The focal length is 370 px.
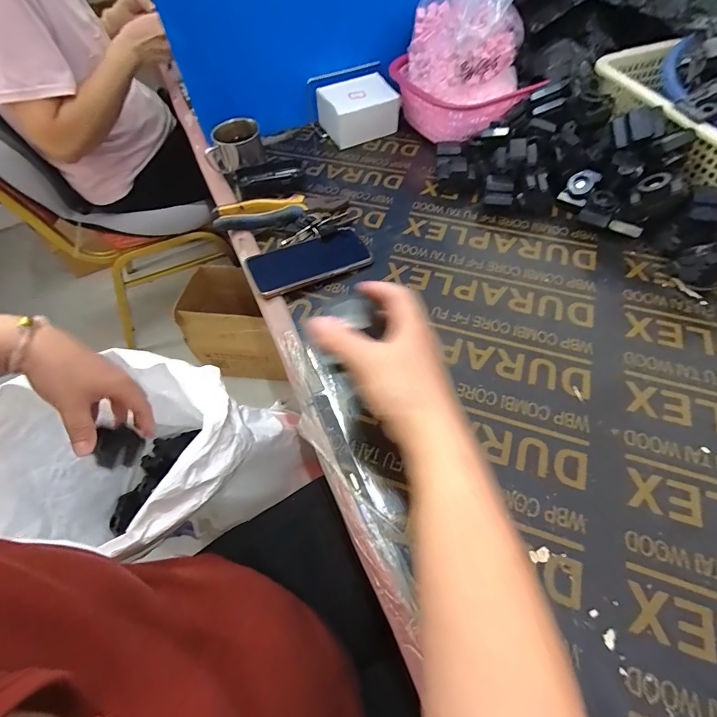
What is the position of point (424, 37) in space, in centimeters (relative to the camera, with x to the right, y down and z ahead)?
(11.0, -53.5, 61.7)

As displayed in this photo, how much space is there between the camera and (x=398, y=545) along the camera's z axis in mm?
331

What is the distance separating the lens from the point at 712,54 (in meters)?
0.48

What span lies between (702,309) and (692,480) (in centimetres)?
22.6

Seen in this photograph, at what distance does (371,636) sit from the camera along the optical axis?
17.90 inches

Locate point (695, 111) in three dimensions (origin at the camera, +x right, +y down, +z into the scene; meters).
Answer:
(0.419, -0.308, 0.462)

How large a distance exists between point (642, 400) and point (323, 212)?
47.4 cm

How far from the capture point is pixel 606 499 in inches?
13.37

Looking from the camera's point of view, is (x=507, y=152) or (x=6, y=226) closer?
(x=507, y=152)

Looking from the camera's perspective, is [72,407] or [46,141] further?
[46,141]

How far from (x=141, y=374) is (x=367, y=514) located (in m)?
0.40

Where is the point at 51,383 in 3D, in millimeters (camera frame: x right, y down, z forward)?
(-287, 23, 346)

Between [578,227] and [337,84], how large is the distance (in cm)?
47.3

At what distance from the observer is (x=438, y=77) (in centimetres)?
61.3

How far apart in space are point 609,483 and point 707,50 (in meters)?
0.58

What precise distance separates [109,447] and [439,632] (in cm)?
39.8

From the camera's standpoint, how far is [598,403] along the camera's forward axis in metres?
0.39

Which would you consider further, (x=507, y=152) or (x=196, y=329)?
(x=196, y=329)

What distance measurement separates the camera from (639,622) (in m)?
0.29

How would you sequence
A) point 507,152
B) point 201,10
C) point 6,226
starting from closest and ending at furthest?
point 507,152
point 201,10
point 6,226

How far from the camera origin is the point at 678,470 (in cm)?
35.0

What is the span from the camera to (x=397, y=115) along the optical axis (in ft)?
2.20

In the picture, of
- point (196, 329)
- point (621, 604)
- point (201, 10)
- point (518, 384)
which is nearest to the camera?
point (621, 604)
